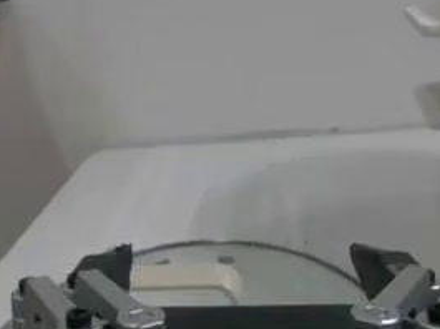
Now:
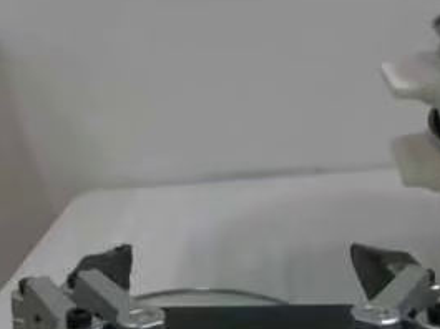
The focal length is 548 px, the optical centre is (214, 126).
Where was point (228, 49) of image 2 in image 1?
[244, 5]
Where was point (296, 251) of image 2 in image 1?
[312, 207]
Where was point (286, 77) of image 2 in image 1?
[303, 34]
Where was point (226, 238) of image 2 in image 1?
[241, 194]
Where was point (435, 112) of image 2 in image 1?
out of view
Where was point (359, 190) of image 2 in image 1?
[376, 149]
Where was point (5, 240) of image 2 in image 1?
[19, 198]
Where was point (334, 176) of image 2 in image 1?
[351, 137]
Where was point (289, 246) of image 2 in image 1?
[305, 202]
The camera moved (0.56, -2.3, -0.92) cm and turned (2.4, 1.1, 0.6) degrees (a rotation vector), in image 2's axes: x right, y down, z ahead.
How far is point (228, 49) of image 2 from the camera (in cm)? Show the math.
Match in image 1: (244, 5)
Lens distortion: small
Without the rotation = (244, 5) rotated by (-2.4, -1.1, -0.6) degrees = (232, 29)
Shift in y = 29 − 49 = -20 px
Pixels from centre = 29 − 126 = -97 px
Depth = (focal length × move down − pixels from centre × move ahead) / shift = (548 × (-2.3) − (-97) × (-0.92)) / (-20) = (-1260.4 − 89.24) / (-20) = -1349.64 / (-20) = 67.5 cm
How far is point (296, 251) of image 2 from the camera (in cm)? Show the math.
Match in image 1: (312, 207)
Lens distortion: small
Without the rotation = (312, 207) rotated by (-2.4, -1.1, -0.6) degrees = (303, 229)
Shift in y = 229 − 251 = -22 px
Pixels from centre = 229 − 126 = 103 px
Depth = (focal length × move down − pixels from centre × move ahead) / shift = (548 × (-2.3) − 103 × (-0.92)) / (-22) = (-1260.4 − (-94.76)) / (-22) = -1165.64 / (-22) = 53.0 cm
